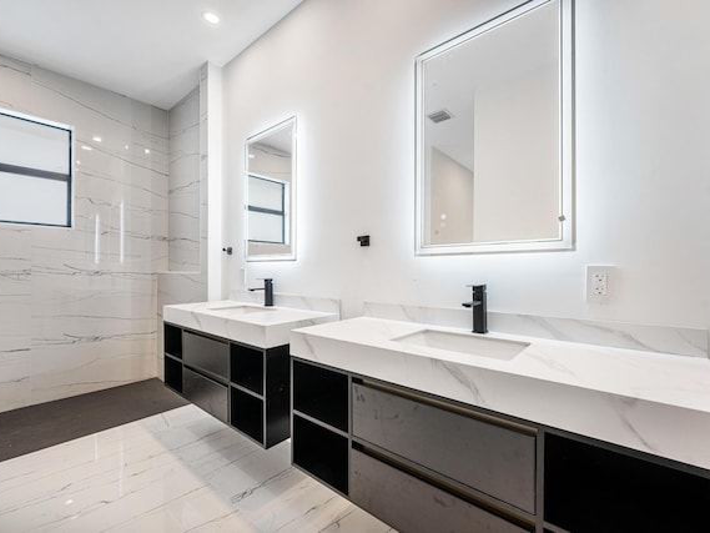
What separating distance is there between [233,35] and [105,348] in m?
3.06

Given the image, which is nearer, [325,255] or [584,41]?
[584,41]

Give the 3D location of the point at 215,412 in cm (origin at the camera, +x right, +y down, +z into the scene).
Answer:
(-82, 86, 201)

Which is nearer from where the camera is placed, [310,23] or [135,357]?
[310,23]

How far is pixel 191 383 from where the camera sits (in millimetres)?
2209

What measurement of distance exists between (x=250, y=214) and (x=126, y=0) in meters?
1.55

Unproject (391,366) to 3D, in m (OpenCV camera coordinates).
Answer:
(0.12, 0.34, 1.15)

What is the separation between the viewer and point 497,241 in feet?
4.76

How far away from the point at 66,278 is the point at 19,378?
0.88 m

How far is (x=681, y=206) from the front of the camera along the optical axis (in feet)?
3.48

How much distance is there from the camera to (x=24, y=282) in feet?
9.47

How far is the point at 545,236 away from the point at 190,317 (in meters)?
2.06

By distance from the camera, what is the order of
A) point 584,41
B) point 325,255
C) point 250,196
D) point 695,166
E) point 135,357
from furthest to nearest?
point 135,357, point 250,196, point 325,255, point 584,41, point 695,166

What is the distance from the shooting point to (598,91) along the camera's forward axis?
1.21m

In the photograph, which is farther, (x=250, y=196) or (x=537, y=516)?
(x=250, y=196)

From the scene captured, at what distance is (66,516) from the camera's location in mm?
1600

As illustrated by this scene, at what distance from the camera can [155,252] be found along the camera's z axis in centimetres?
368

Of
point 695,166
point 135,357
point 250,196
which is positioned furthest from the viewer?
point 135,357

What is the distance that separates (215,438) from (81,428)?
106 centimetres

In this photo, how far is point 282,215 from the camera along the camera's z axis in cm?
245

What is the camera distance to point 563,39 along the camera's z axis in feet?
4.18

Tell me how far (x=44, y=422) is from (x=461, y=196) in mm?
3369

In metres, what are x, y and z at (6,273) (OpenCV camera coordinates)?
(-2.83, 0.06, 2.81)
